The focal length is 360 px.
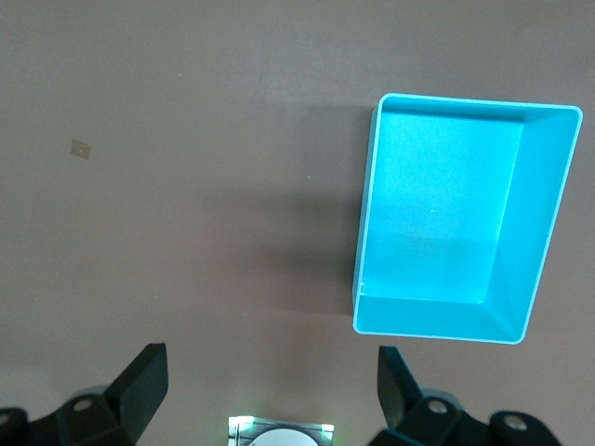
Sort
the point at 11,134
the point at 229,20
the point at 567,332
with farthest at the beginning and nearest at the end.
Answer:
the point at 567,332, the point at 11,134, the point at 229,20

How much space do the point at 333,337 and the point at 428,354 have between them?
169mm

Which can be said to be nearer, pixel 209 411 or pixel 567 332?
pixel 567 332

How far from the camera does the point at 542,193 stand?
471mm

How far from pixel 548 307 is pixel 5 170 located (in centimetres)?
90.6

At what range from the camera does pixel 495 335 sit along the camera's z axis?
51.2 centimetres

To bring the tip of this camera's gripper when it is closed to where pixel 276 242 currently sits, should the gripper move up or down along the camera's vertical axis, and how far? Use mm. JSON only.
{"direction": "up", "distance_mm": 32}

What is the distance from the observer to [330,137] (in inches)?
20.98

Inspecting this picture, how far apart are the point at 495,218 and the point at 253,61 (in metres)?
0.436

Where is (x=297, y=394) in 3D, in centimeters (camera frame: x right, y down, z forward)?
(-0.3, 31.1, 65.6)

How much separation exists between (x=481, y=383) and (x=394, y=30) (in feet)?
1.975

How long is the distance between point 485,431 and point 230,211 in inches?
19.75

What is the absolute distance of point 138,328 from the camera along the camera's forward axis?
629 mm

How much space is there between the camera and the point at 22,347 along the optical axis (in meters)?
0.648

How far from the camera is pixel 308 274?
59.2cm

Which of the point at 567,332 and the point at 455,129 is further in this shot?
the point at 567,332

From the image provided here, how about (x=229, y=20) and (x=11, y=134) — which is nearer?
(x=229, y=20)

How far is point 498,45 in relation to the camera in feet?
1.614

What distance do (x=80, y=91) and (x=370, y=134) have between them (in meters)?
0.431

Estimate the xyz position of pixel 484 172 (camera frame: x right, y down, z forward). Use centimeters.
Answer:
(27.9, -7.9, 53.9)

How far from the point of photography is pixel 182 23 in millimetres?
498

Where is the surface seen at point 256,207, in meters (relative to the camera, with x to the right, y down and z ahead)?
(-0.068, -0.026, 0.565)

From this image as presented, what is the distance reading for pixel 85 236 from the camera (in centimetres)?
58.7

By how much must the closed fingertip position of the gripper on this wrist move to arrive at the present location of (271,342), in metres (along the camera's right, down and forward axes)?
(-0.039, 0.147, 0.464)

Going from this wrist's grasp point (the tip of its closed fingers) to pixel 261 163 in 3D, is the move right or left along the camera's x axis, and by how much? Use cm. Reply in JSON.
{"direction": "left", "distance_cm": 4.7}

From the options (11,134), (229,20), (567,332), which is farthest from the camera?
(567,332)

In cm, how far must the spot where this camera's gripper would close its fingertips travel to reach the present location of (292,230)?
41.2
